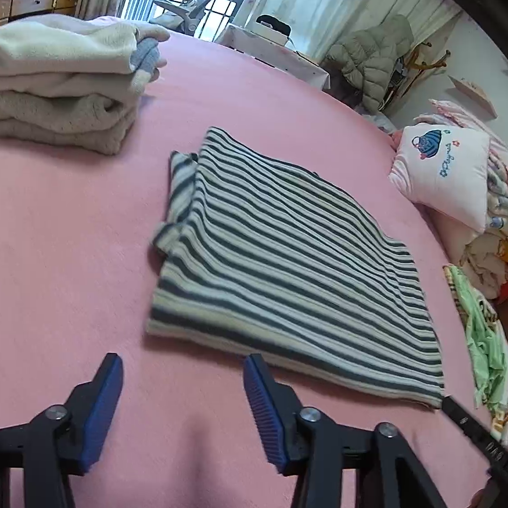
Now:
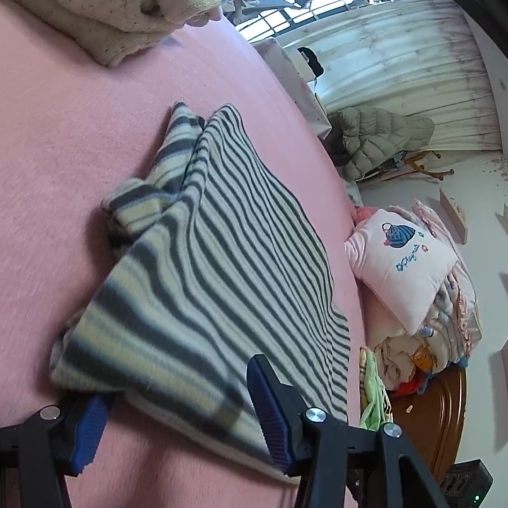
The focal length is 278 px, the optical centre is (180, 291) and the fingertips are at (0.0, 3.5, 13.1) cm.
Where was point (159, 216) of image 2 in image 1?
[178, 237]
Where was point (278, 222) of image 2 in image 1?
[291, 194]
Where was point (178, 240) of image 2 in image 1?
[193, 246]
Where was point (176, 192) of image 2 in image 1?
[184, 219]
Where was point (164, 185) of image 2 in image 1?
[177, 219]
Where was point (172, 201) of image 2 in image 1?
[183, 226]
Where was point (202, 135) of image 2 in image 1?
[196, 168]
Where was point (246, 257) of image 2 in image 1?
[263, 234]
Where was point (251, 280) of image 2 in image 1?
[274, 248]
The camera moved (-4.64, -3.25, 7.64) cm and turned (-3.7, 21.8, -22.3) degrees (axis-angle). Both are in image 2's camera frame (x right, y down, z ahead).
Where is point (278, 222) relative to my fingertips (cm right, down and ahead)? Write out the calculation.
In image 1: (291, 194)
Lens distortion: too large to triangulate
Depth ≈ 27.0 cm
Right of the camera ≈ 10.2 cm
Down from the camera ≈ -7.1 cm
Offset = (right, down, depth) − fingertips = (10.2, -7.1, 27.0) − (0.0, 3.5, 13.1) = (10.2, -10.6, 13.9) cm
Would closing now pinch that exact spot? no
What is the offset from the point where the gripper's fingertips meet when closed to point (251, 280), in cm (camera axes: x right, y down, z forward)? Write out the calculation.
In image 1: (274, 248)
Lens distortion: small
Corrected for the turn = (274, 248) rotated by (3.7, -21.8, 22.3) degrees = (180, 250)
Disparity in x = 180 − 251 = -71 px
Pixels from centre = 180 − 180 = 0 px
Depth = (focal length × move right − pixels from centre × move ahead) / disparity = (278 × (-4.64) − 0 × 7.64) / (-71) = (-1289.92 − 0) / (-71) = -1289.92 / (-71) = 18.2 cm
Right of the camera ≈ 4.8 cm
Down from the camera ≈ -0.7 cm
Offset = (right, down, depth) − fingertips = (4.8, -0.7, 18.2) − (0.0, 3.5, 13.1) = (4.8, -4.2, 5.1) cm
Would closing now pinch that exact spot? no
